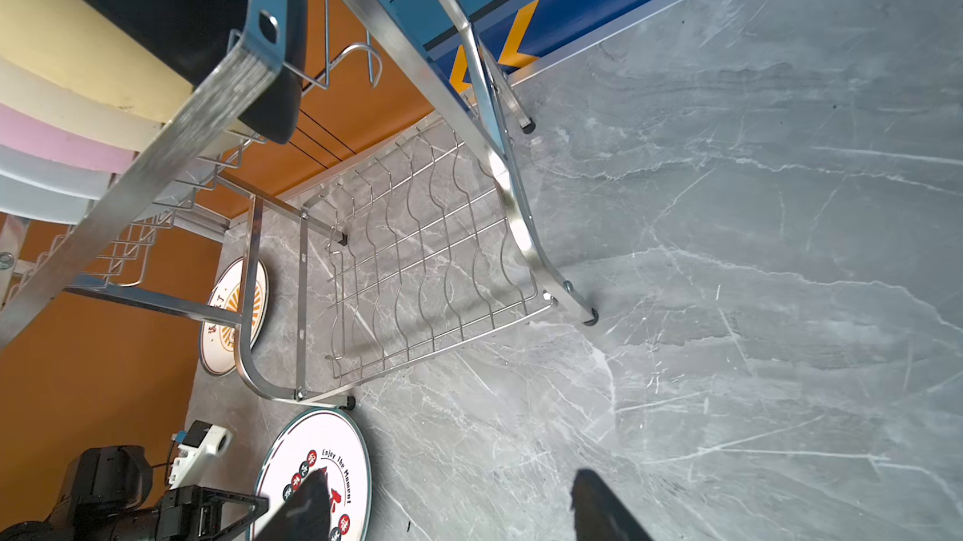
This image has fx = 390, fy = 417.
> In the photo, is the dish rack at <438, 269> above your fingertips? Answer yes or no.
yes
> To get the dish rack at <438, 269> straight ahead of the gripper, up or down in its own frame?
down
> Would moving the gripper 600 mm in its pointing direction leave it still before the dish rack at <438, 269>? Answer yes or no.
no
